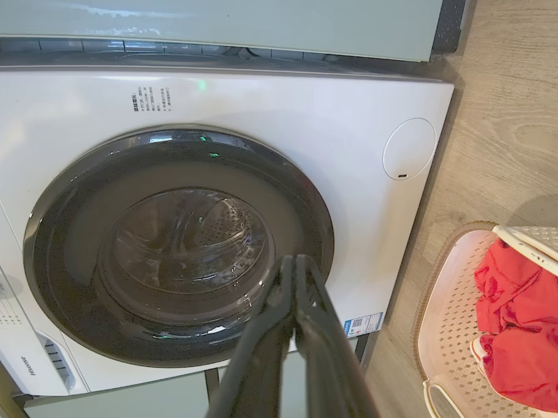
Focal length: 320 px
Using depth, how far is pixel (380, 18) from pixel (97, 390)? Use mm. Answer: 887
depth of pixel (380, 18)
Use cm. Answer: 47.0
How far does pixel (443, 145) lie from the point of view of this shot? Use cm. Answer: 60.5
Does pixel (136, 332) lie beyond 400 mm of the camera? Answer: Yes.
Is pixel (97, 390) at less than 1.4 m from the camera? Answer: Yes.
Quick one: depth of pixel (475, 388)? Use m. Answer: 0.459
